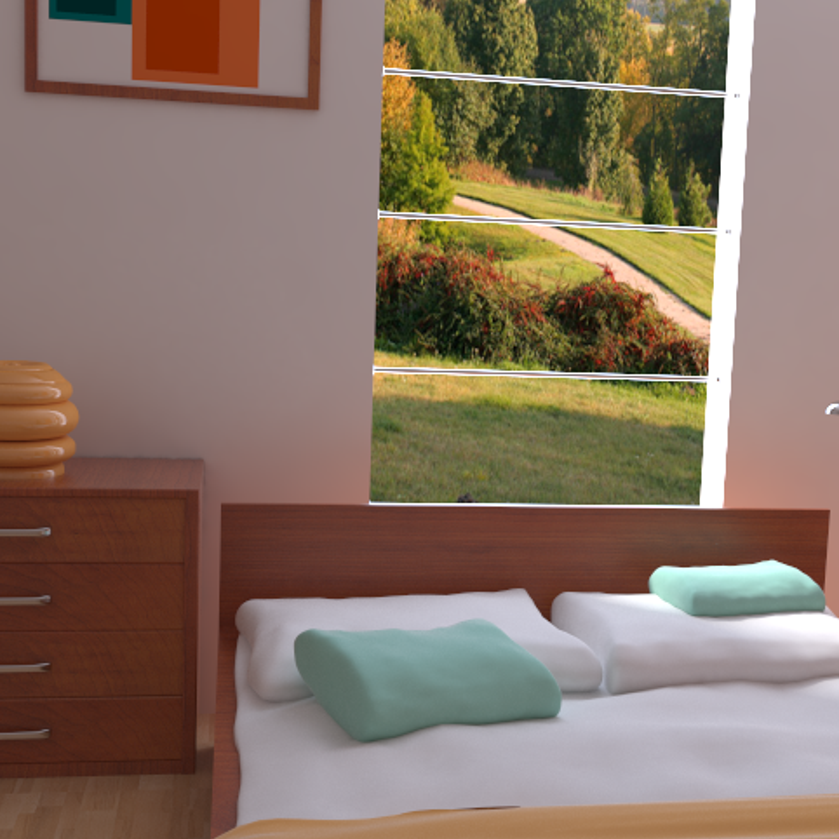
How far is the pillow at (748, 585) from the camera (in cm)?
343.2
